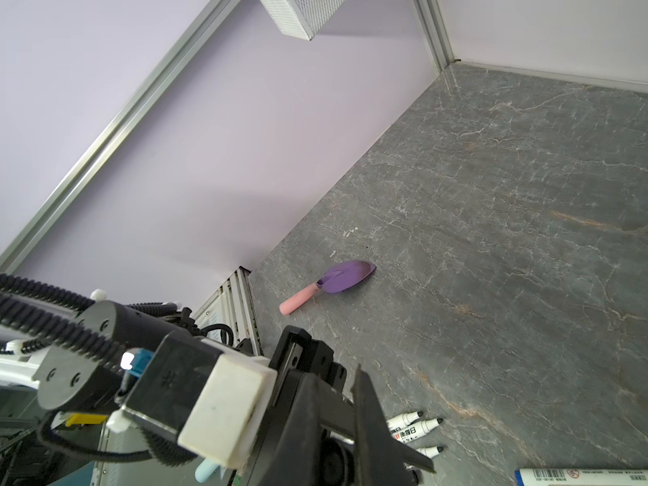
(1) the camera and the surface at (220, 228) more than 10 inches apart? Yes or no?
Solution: Yes.
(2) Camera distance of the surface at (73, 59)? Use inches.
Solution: About 17.0 inches.
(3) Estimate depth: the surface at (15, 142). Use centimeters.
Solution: About 46.0 centimeters.
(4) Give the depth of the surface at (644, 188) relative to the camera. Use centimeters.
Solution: About 29.9 centimeters.
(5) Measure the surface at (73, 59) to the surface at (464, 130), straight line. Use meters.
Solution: About 0.664 meters.
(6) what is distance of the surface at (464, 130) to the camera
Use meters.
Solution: About 0.501 meters.
